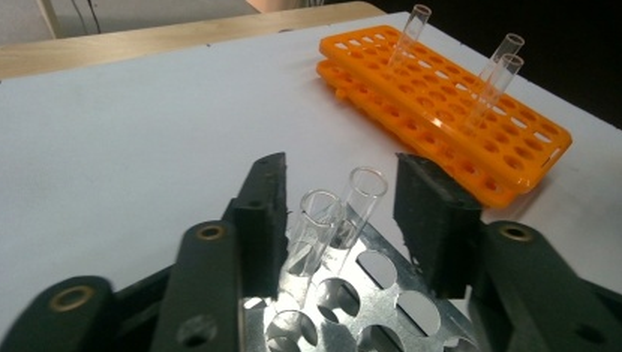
**how far the metal rack near (396, 295) from the point at (541, 33)
Options: 110.7 cm | 221.2 cm**
110.7 cm

**What's the distance from my viewpoint to the metal rack near (396, 295)?
Options: 4.9 cm | 8.2 cm | 22.9 cm | 13.7 cm**
13.7 cm

**depth from camera for the point at (257, 339)
Options: 20.9 cm | 94.7 cm | 9.8 cm | 44.5 cm**
9.8 cm

**Which of the point at (48, 250) and the point at (204, 165) is the camera farther from?
Options: the point at (204, 165) | the point at (48, 250)**
the point at (204, 165)

**How far into the scene is the point at (541, 33), counting from the camera?
Options: 171.6 cm | 587.4 cm | 317.5 cm | 92.7 cm**
92.7 cm

**Let me know the depth of the point at (192, 268).
Options: 6.2 cm | 3.4 cm | 1.9 cm**
6.2 cm

**Can you tell how much farther the camera is from the point at (312, 137) than from the point at (128, 247)?
Options: 10.8 cm | 2.9 cm | 5.6 cm | 1.5 cm**
10.8 cm

